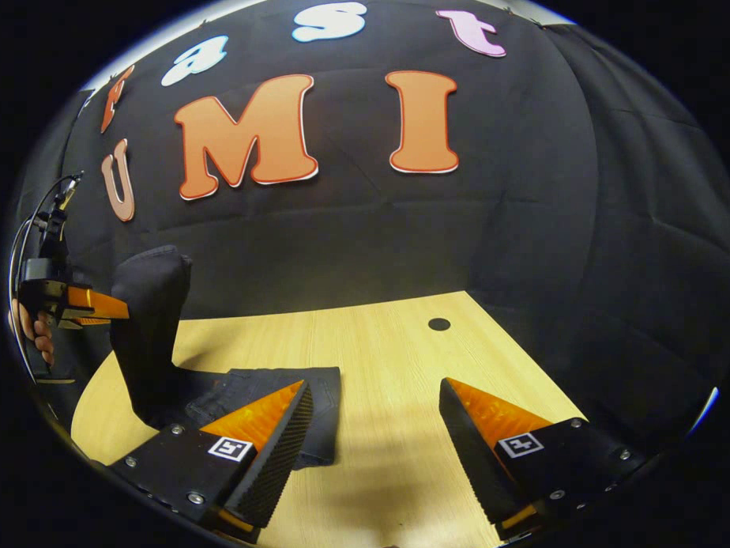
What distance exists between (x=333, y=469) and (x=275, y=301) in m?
0.521

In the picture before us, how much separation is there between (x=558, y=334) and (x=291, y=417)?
95.7 cm

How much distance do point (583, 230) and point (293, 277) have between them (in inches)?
35.26

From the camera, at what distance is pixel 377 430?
0.333 m

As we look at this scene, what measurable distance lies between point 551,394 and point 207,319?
3.079 ft

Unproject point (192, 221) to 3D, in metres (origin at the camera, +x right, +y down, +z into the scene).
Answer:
(-0.446, -0.157, 0.532)

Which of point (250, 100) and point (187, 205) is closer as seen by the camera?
point (250, 100)

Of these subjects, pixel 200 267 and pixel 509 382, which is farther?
pixel 200 267

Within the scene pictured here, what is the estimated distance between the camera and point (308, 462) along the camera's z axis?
264 mm

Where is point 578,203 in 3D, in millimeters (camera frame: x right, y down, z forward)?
(672, -257, 557)

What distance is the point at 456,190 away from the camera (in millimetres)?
563

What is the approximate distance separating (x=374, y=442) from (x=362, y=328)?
1.106 ft

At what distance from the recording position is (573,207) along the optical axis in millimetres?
566

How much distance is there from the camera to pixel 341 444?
12.25 inches

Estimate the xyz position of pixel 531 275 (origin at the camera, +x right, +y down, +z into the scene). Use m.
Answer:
(0.523, 0.003, 0.675)

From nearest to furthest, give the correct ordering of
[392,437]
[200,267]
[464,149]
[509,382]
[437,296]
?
[392,437] → [509,382] → [464,149] → [200,267] → [437,296]

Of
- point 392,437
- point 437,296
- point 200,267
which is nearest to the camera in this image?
point 392,437

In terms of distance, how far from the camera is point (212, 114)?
40.0cm

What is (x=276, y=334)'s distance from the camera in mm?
609

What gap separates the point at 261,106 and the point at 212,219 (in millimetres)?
333

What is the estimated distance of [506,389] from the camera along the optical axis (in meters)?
0.375

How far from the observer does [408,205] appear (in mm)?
573
